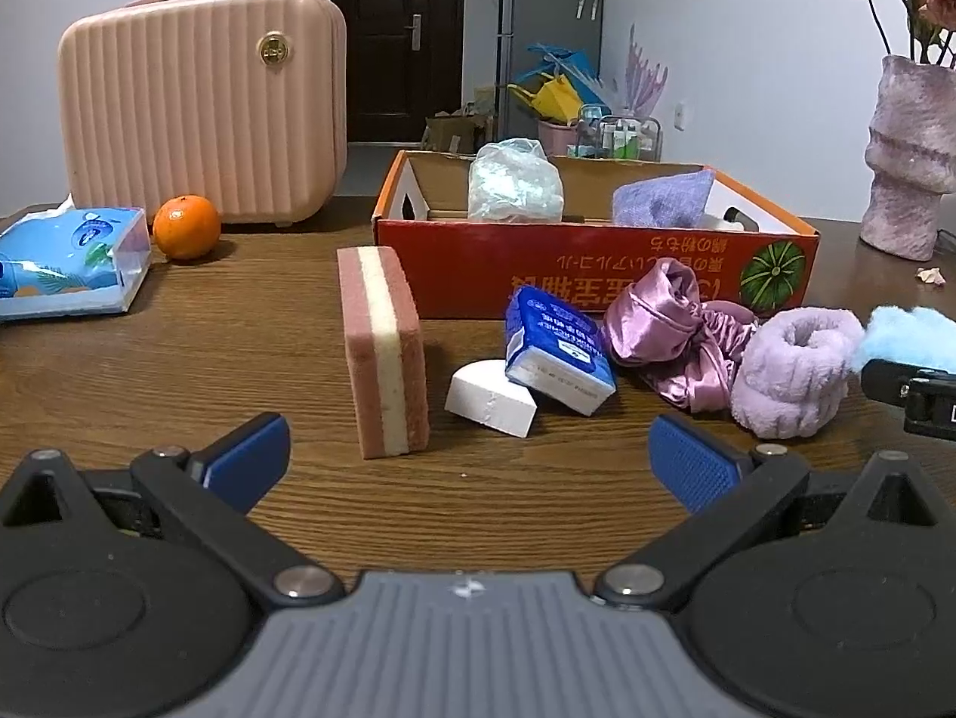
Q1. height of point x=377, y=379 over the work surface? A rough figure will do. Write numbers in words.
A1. Five centimetres

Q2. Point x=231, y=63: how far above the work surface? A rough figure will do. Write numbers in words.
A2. Seventeen centimetres

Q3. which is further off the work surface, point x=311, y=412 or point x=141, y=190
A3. Point x=141, y=190

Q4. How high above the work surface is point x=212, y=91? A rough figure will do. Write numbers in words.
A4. Fourteen centimetres

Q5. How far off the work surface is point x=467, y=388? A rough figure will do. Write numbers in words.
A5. Two centimetres

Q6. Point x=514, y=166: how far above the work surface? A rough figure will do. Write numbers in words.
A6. Ten centimetres

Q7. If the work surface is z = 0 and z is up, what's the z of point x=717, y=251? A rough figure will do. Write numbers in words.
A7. Five centimetres

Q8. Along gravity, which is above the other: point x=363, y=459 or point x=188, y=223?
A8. Point x=188, y=223

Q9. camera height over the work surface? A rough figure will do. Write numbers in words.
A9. Nineteen centimetres

